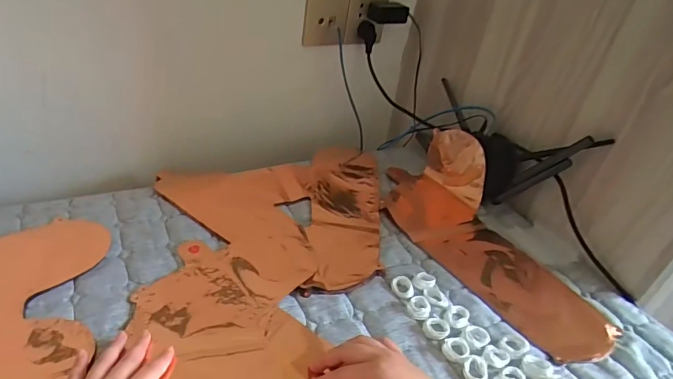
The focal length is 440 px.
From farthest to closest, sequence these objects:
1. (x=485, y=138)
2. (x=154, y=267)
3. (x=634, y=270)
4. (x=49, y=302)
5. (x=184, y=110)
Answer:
(x=184, y=110)
(x=485, y=138)
(x=634, y=270)
(x=154, y=267)
(x=49, y=302)

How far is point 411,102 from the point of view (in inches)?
38.58

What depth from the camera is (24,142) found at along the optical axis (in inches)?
27.91

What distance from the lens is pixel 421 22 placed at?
35.66 inches

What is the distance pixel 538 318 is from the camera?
0.606 metres

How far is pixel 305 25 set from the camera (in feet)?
2.774

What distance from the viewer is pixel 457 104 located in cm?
85.6

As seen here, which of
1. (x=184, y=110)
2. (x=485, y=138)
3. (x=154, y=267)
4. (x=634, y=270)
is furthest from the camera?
(x=184, y=110)

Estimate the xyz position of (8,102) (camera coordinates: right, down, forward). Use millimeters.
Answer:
(-538, -143, 686)

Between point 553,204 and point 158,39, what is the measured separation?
728 mm

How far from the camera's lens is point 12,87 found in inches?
27.00

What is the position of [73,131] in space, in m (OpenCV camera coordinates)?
(-0.473, -0.104, 0.759)

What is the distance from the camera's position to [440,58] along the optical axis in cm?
87.6

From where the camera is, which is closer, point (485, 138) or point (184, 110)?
point (485, 138)

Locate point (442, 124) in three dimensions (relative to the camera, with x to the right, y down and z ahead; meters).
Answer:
(0.189, -0.115, 0.844)

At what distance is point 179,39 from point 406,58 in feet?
1.507

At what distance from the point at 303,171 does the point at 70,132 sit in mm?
424

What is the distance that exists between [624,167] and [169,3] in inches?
30.03

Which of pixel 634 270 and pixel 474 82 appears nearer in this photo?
pixel 634 270

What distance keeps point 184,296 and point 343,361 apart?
0.695 feet

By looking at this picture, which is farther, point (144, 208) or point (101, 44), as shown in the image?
point (101, 44)

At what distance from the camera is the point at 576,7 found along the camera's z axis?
654 millimetres

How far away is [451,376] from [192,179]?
506mm
